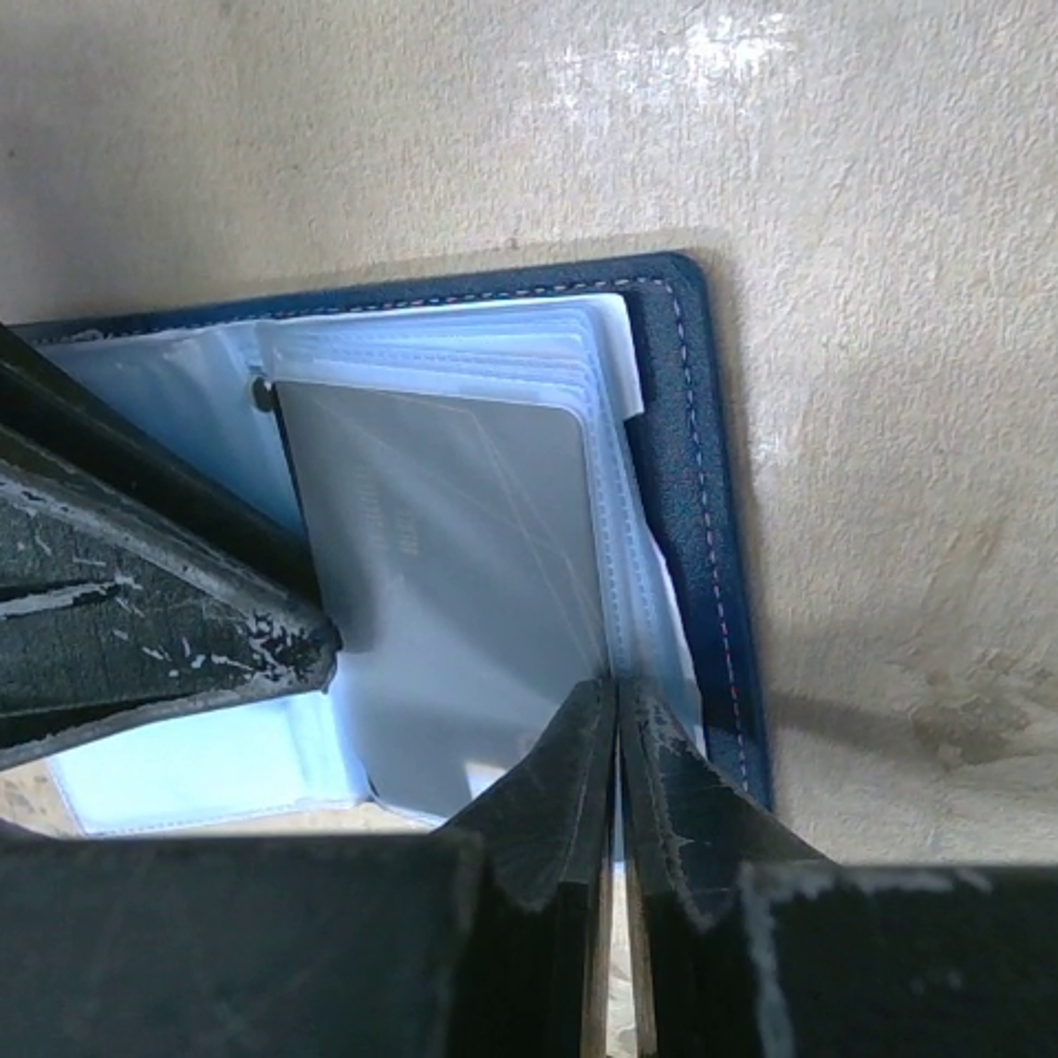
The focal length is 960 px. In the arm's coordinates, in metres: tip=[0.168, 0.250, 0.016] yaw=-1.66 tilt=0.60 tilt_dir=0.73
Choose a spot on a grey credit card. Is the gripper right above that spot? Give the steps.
Grey credit card: pixel (441, 479)
Spot straight below the gripper: (651, 677)
Gap right in the picture: about -0.032 m
Gap up in the picture: about 0.033 m
Picture right, in the arm's axes = (cos(yaw), sin(yaw)) = (cos(-1.66), sin(-1.66)) = (-0.089, -0.996)
Picture up, in the arm's axes = (-sin(yaw), cos(yaw)) = (0.996, -0.089)
Move = gap right * picture right + gap up * picture up = -0.032 * (-0.089, -0.996) + 0.033 * (0.996, -0.089) = (0.036, 0.029) m
Goal = tip + move = (0.168, 0.250) + (0.036, 0.029) = (0.204, 0.279) m
Length of the move = sqrt(0.036^2 + 0.029^2) = 0.046 m
Lined up (within 0.02 m)? 0.046 >= 0.02, so no
